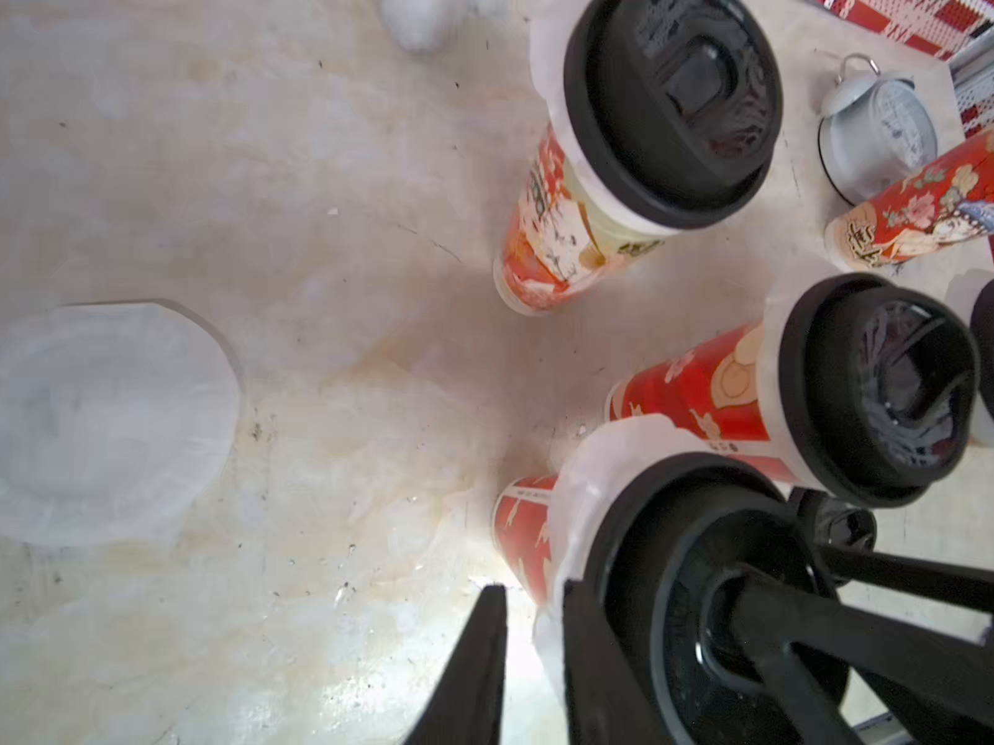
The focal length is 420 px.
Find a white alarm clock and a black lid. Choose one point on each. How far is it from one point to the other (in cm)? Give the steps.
White alarm clock: at (876, 128), depth ≈ 41.8 cm
Black lid: at (673, 89), depth ≈ 14.2 cm
Gap in the image plane ≈ 32.6 cm
Depth gap = 41.8 - 14.2 = 27.6 cm
Straight-line distance = sqrt(gap in the image plane^2 + depth gap^2) = sqrt(32.6^2 + 27.6^2) = 42.7 cm
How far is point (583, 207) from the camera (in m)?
0.171
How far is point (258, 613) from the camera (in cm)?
22.9
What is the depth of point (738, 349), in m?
0.196
